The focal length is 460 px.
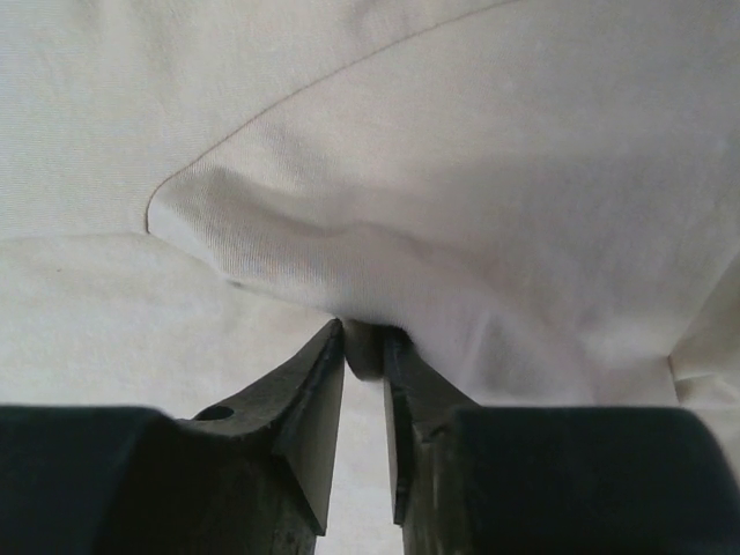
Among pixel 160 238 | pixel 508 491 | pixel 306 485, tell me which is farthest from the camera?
pixel 160 238

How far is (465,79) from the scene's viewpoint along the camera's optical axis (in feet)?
0.422

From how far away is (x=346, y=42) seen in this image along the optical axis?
0.418ft

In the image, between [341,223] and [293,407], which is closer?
[293,407]

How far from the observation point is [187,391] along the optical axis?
19.5 centimetres

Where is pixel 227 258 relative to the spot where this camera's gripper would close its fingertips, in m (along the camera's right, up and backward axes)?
(-0.045, 0.024, -0.001)

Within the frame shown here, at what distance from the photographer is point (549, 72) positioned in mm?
125

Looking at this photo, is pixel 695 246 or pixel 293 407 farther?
pixel 695 246

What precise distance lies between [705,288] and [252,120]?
156mm

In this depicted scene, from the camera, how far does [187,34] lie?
130 millimetres

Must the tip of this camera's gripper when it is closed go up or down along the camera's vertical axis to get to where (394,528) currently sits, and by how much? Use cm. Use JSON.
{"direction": "down", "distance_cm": 2.2}

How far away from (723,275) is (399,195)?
10.8 centimetres

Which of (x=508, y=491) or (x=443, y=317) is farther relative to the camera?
(x=443, y=317)

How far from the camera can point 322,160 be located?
14.2cm

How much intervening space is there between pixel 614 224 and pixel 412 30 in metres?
0.085

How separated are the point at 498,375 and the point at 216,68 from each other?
0.449 feet

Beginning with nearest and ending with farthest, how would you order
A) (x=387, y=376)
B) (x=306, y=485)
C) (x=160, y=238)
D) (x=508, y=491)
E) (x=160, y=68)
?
(x=508, y=491) → (x=306, y=485) → (x=387, y=376) → (x=160, y=68) → (x=160, y=238)

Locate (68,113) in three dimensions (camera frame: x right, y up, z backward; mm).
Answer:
(-100, 52, -144)

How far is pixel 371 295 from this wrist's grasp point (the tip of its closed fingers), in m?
0.013

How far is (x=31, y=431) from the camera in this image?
1.30 inches

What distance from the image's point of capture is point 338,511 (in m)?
0.222

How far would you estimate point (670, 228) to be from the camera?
5.55 inches

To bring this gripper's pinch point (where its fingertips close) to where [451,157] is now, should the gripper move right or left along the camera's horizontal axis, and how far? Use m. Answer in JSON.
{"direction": "right", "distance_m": 0.028}

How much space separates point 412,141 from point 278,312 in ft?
0.263

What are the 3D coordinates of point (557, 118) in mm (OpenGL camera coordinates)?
(52, 46, -131)

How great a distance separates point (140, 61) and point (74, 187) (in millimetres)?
51

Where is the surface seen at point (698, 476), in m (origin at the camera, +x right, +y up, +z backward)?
(0.022, -0.014, -0.031)
